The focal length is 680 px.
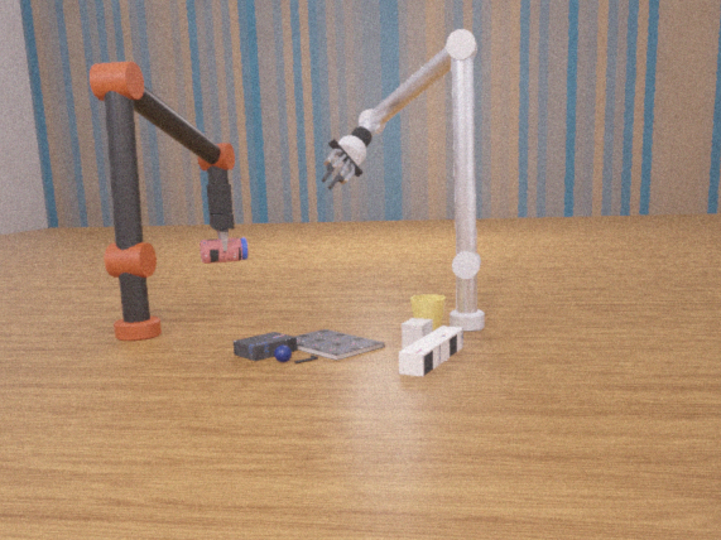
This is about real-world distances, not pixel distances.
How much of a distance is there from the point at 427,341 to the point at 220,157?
902mm

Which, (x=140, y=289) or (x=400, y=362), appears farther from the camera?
(x=140, y=289)

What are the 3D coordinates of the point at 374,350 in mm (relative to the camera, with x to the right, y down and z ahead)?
(25, 148, 1236)

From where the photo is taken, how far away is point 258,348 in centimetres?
118.9

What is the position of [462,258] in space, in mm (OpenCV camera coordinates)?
(201, -23, 1333)

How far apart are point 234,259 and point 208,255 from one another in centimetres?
6.9

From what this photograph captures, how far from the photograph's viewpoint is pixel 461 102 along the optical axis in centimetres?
130.0

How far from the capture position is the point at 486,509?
0.64 metres

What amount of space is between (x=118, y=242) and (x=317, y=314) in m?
0.46

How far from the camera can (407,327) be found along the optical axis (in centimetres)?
122.4

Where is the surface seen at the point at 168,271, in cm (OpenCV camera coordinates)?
(-67.2, 0.8, 238.8)

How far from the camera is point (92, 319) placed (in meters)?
1.60

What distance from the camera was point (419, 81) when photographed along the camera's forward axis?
1.40m

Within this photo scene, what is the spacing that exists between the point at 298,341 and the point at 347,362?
158 millimetres

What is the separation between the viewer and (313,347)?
1232 millimetres

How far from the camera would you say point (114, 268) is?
1367 mm

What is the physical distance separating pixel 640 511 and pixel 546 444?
0.556 feet

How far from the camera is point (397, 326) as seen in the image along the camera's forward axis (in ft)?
4.67

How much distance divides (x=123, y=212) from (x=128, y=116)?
7.34 inches
